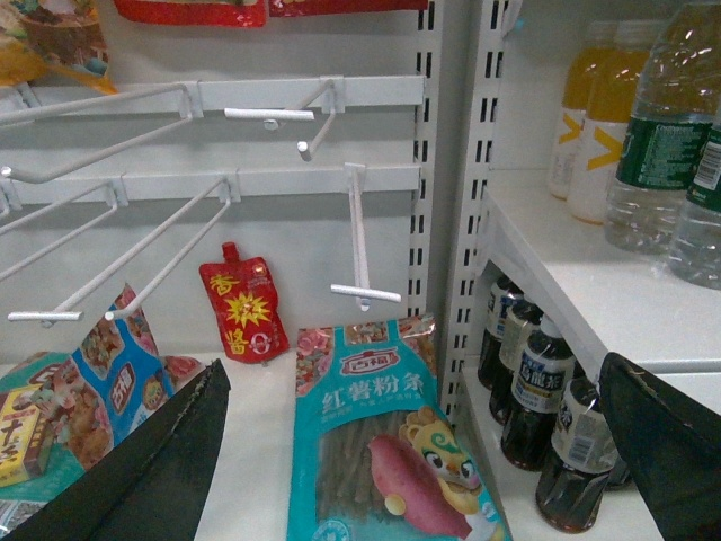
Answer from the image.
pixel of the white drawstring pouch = not found
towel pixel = no towel in this image
depth to the spot at column 411, row 112 = 51.8 cm
distance camera to the teal packet located at column 383, row 441 = 46.3 cm
red pouch pixel = column 246, row 310
